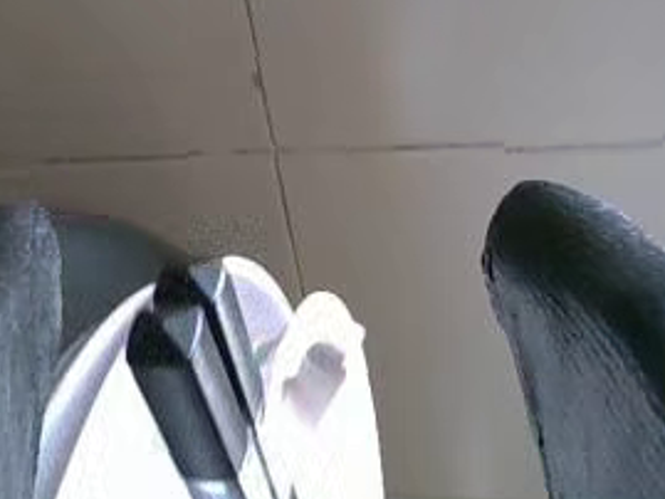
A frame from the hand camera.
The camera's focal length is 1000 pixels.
dist point (374, 67) to the chopsticks located at (236, 436)?
=> 0.239 m.
From the camera, how far is the chopsticks located at (236, 436)?
=> 0.126 m.
Need to know if point (527, 300) is further from the camera than point (475, 20). Yes or no?
=> No.
What is the depth value of point (283, 70)?
=> 0.353 m.
